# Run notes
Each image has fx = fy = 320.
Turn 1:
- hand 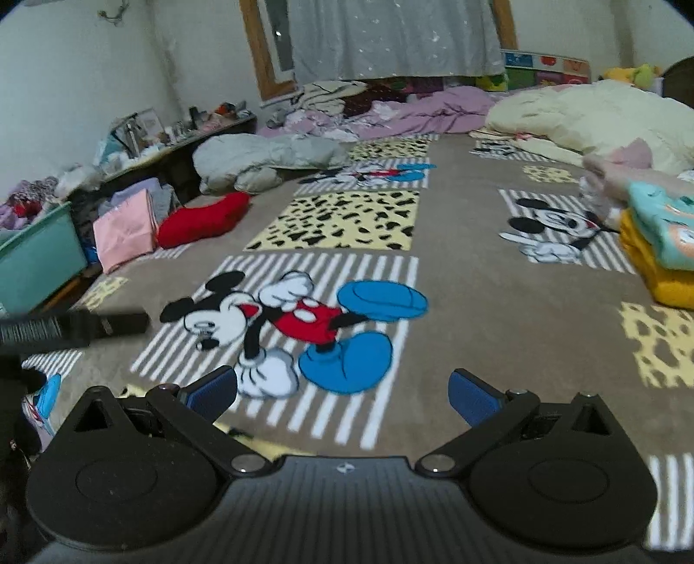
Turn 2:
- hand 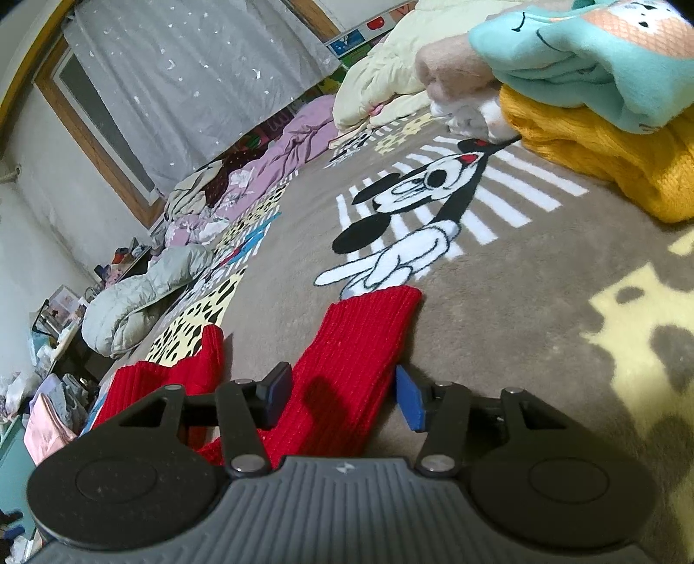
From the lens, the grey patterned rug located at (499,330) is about 13 centimetres away.
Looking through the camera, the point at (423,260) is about 21 centimetres away.
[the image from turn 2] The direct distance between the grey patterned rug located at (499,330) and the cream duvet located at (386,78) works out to 76 centimetres.
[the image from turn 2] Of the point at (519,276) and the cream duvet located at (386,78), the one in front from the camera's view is the point at (519,276).
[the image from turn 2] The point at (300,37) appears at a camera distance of 112 centimetres.
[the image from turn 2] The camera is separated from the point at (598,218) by 13 centimetres.
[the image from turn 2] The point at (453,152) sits 31 centimetres from the camera.
